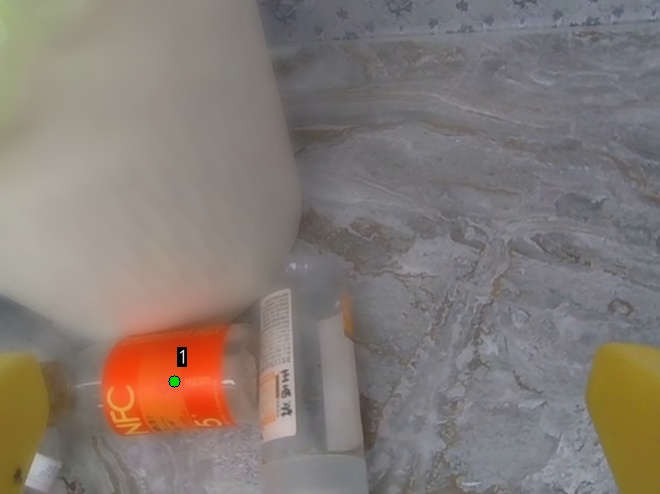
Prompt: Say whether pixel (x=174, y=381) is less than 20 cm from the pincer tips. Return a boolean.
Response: False

